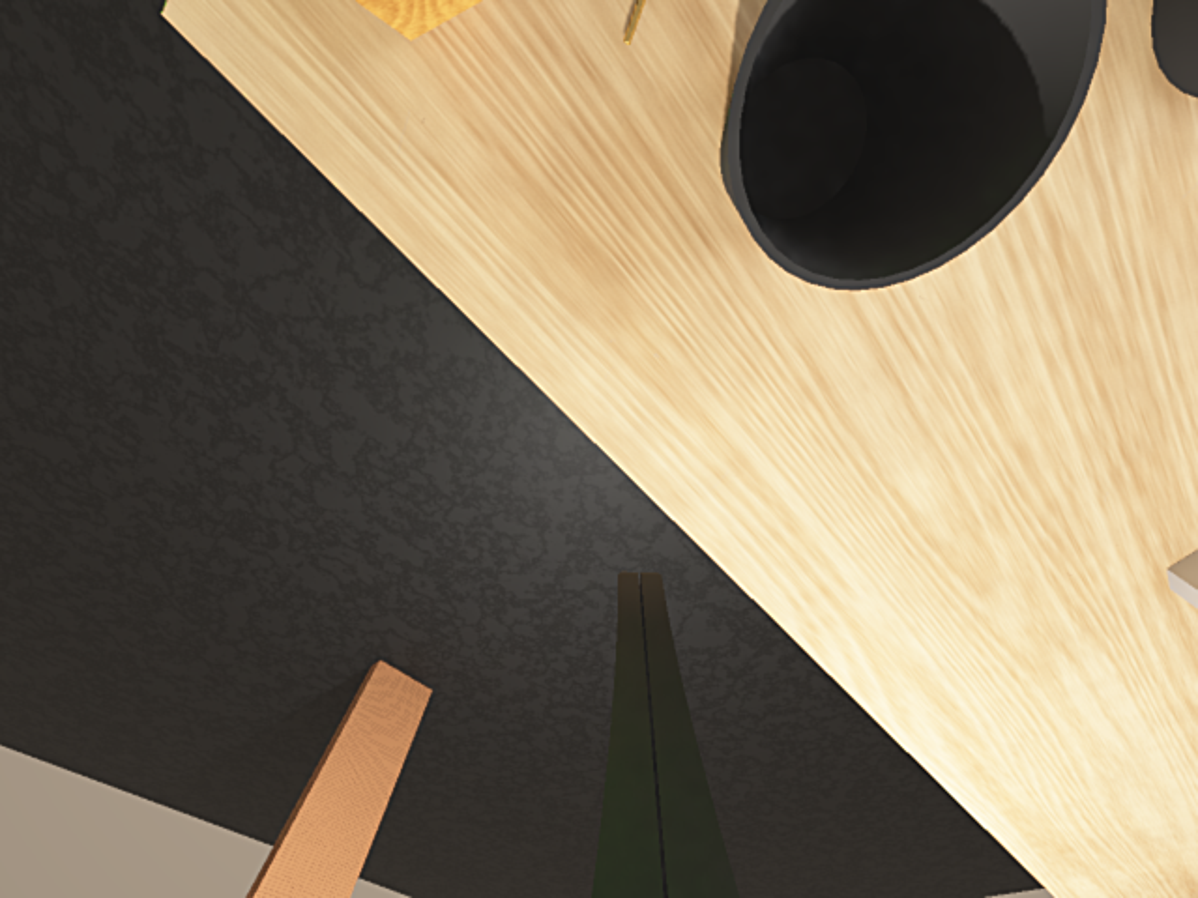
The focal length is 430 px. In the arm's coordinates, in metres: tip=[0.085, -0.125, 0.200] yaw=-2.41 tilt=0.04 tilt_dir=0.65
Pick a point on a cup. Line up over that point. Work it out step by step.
Cup: pixel (899, 128)
Where the gripper would land: (634, 417)
Offset right in the image ≈ 0.091 m
Offset up in the image ≈ 0.132 m
Image right, in the arm's axes = (cos(yaw), sin(yaw)) = (cos(-2.41), sin(-2.41)) = (-0.744, -0.668)
Image up, in the arm's axes = (-sin(yaw), cos(yaw)) = (0.668, -0.744)
Move = offset right × image right + offset up × image up = 0.091 × (-0.744, -0.668) + 0.132 × (0.668, -0.744) = (0.020, -0.159) m
New position = tip + move = (0.085, -0.125) + (0.020, -0.159) = (0.105, -0.284) m
Length of the move = √(0.020² + (-0.159)²) = 0.160 m
Lined up to begin with (within 0.02 m)? 0.160 ≥ 0.02, so no
